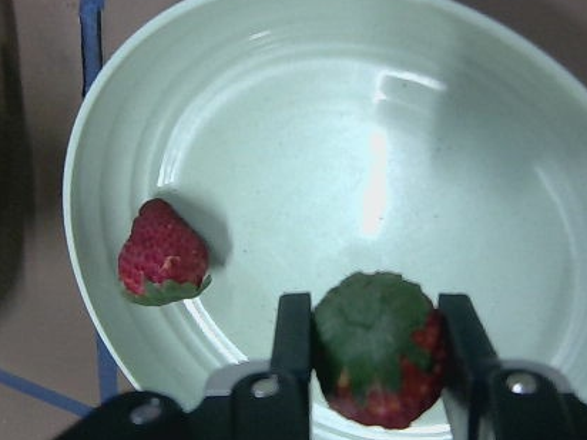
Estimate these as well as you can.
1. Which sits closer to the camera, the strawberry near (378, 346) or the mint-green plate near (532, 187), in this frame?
strawberry
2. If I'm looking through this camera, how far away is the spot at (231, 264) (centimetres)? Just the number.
24.2
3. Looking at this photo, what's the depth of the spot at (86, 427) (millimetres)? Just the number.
106
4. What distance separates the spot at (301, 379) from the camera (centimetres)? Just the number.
12.1
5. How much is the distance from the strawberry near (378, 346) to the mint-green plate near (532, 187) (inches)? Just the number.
3.2
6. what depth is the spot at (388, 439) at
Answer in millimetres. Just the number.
248
